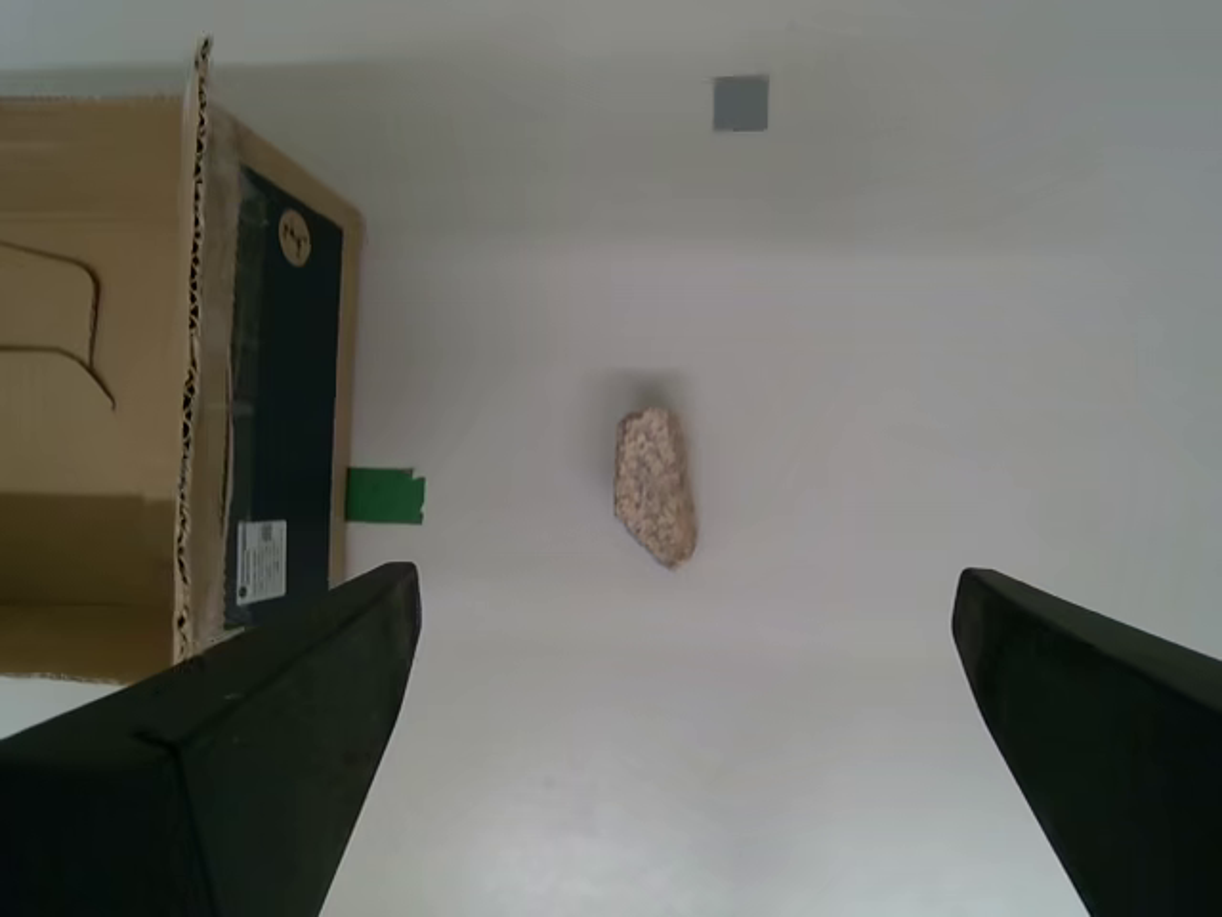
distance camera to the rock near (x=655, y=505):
30.4cm.
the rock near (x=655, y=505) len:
6.3cm.
